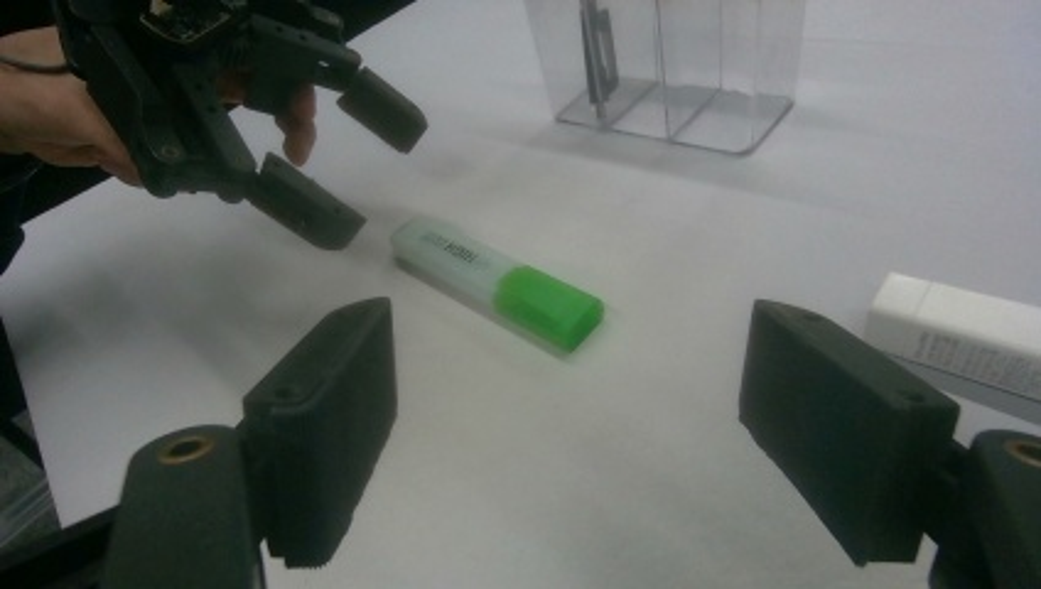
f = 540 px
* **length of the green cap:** 4 centimeters
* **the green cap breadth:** 2 centimeters
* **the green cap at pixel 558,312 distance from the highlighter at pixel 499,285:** 3 centimeters
